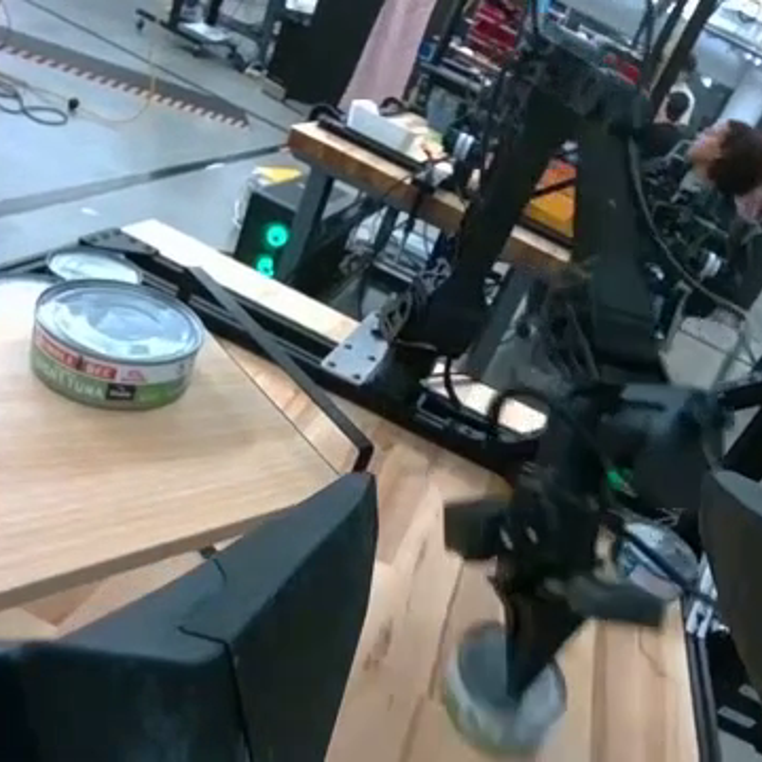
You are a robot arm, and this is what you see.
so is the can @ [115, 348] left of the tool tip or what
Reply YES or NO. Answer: YES
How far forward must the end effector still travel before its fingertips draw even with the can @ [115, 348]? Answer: 0.236 m
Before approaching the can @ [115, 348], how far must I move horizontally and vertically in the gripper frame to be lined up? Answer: 0.199 m to the left, then 0.044 m down
